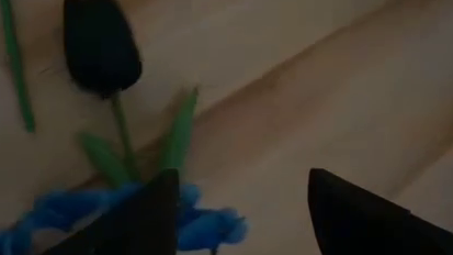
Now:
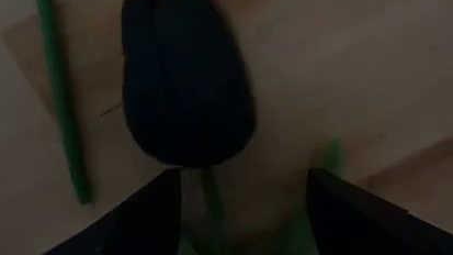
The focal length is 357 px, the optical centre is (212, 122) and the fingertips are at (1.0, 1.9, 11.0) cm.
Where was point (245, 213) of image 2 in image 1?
[137, 134]
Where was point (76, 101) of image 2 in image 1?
[22, 63]
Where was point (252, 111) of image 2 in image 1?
[139, 66]
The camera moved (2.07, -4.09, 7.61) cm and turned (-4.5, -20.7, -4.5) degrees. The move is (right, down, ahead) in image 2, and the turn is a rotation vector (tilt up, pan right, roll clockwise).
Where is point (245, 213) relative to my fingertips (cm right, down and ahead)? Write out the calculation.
In image 1: (137, 134)
Lens distortion: small
Corrected for the turn = (137, 134) rotated by (4.5, 20.7, 4.5) degrees = (268, 105)
Disparity in y = 105 - 213 = -108 px
Pixels from centre = 105 - 122 = -17 px
Depth = (focal length · move down - pixels from centre · move ahead) / disparity = (357 · (-4.09) - (-17) · 7.61) / (-108) = (-1460.13 - (-129.37)) / (-108) = -1330.76 / (-108) = 12.3 cm
Right of the camera = (x - centre x) · depth / focal length = (245 - 212) · 12.3 / 357 = 1.1 cm
Down from the camera = (y - centre y) · depth / focal length = (213 - 122) · 12.3 / 357 = 3.1 cm
Offset = (right, down, depth) - fingertips = (1.1, 3.1, 12.3) - (1.0, 1.9, 11.0) = (0.1, 1.2, 1.3) cm
Is that point where the fingertips would close? maybe
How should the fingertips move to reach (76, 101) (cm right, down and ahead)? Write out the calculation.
In image 1: (22, 63)
Lens distortion: small
Corrected for the turn = (22, 63) rotated by (4.5, 20.7, 4.5) degrees = (170, 33)
Disparity in x = 170 - 76 = 94 px
Pixels from centre = 170 - 212 = -42 px
Depth = (focal length · move right - pixels from centre · move ahead) / disparity = (357 · 2.07 - (-42) · 7.61) / 94 = (738.99 - (-319.62)) / 94 = 1058.61 / 94 = 11.3 cm
Right of the camera = (x - centre x) · depth / focal length = (76 - 212) · 11.3 / 357 = -4.3 cm
Down from the camera = (y - centre y) · depth / focal length = (101 - 122) · 11.3 / 357 = -0.7 cm
Offset = (right, down, depth) - fingertips = (-4.3, -0.7, 11.3) - (1.0, 1.9, 11.0) = (-5.3, -2.6, 0.3) cm
Is that point where the fingertips would close? no
